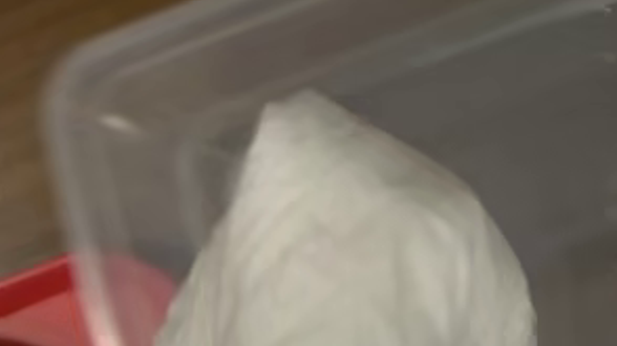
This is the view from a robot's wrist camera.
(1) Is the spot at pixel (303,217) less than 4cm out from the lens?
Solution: no
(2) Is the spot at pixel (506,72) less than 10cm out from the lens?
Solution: no
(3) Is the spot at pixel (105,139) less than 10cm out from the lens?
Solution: no
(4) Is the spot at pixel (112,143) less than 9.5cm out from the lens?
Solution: no
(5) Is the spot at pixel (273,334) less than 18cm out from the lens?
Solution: yes
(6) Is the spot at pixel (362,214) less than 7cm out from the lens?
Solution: no
